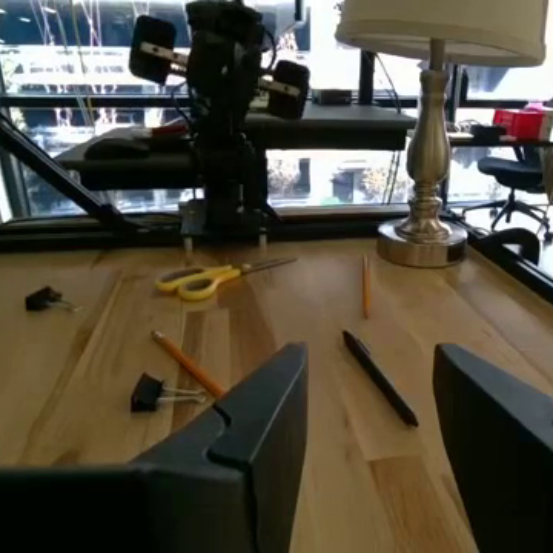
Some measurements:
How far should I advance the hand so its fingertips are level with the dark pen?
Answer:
29.8 cm
